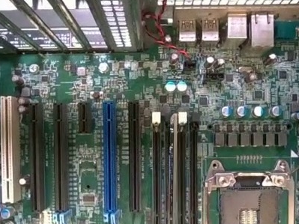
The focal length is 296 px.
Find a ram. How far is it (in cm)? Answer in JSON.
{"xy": [176, 178], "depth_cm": 24.4}
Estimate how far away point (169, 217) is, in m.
0.248
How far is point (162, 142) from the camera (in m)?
0.246
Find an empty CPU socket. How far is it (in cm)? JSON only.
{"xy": [251, 213], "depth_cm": 24.8}
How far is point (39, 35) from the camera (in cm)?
21.3
